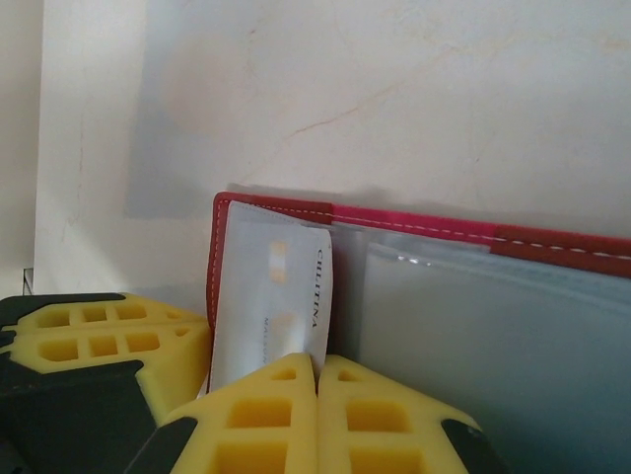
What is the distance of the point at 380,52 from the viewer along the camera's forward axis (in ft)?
0.309

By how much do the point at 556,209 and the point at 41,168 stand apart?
51.9cm

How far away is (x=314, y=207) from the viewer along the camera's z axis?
110 millimetres

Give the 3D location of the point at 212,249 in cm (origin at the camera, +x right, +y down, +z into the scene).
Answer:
(-3.9, 0.5, 15.1)

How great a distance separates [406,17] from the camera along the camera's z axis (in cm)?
8.8

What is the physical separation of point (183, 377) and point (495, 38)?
0.420ft

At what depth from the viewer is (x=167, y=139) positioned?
0.606 ft

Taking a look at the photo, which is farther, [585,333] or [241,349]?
[241,349]

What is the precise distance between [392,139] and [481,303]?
0.137 feet

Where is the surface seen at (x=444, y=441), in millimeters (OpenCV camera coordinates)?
(20, 31, 58)

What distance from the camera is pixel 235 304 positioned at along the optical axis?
133mm

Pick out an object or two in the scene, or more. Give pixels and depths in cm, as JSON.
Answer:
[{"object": "silver card", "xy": [271, 306], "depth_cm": 11.4}]

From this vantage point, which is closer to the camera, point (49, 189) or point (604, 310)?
point (604, 310)

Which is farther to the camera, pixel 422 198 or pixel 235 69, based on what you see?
pixel 235 69

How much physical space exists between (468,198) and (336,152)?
0.040 metres

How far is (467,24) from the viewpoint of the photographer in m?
0.078

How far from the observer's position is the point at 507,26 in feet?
0.238

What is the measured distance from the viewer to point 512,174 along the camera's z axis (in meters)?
0.072
